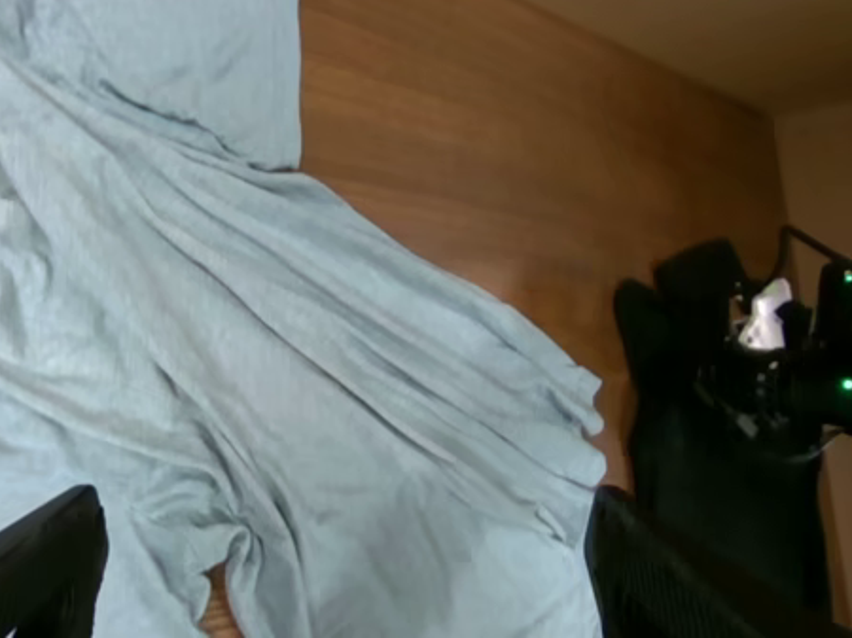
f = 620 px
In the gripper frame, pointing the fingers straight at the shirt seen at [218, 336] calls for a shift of 8.4 cm left and 12.2 cm down.
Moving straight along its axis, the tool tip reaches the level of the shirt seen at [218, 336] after 27.1 cm.
